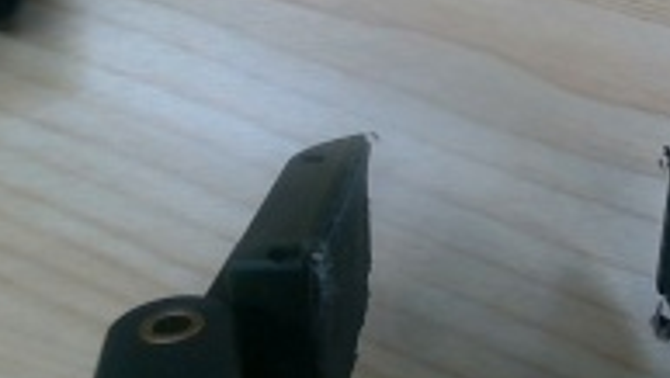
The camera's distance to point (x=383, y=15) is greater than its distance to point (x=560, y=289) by 2 cm.
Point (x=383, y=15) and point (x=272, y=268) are 8 cm apart.
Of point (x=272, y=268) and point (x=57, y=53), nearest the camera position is point (x=272, y=268).
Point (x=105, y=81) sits 14 cm from the camera.
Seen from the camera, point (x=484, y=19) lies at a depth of 14 cm.
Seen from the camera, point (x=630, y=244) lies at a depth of 12 cm.
